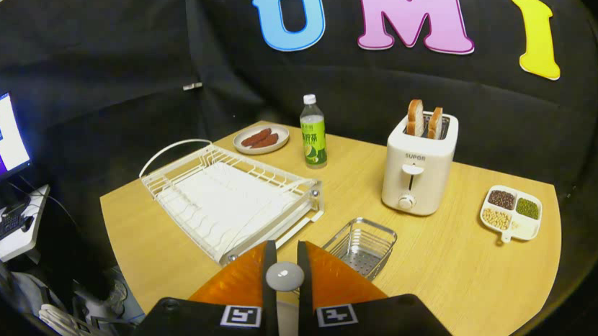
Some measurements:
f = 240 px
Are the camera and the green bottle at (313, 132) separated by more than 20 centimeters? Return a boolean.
True
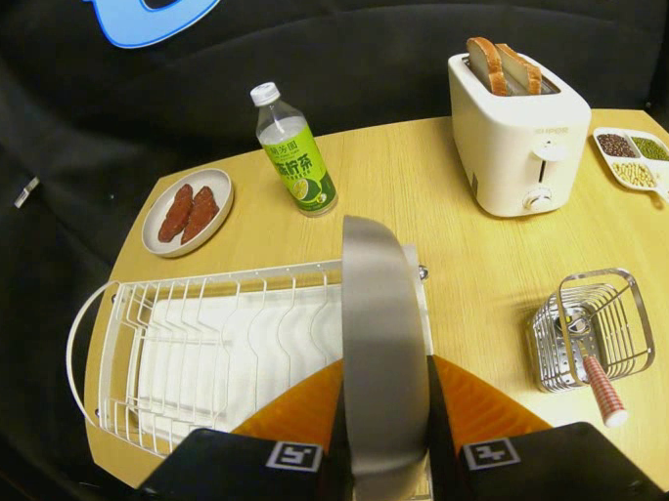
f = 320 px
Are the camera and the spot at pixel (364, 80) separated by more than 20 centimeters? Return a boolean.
True
